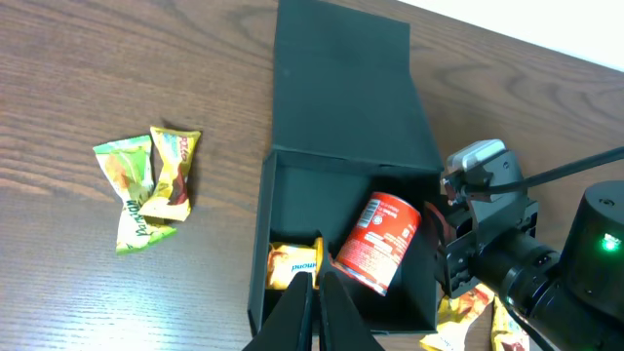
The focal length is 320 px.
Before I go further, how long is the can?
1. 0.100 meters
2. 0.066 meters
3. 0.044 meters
1
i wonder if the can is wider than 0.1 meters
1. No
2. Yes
1
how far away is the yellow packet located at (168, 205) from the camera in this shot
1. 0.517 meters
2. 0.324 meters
2
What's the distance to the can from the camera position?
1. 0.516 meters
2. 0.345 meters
2
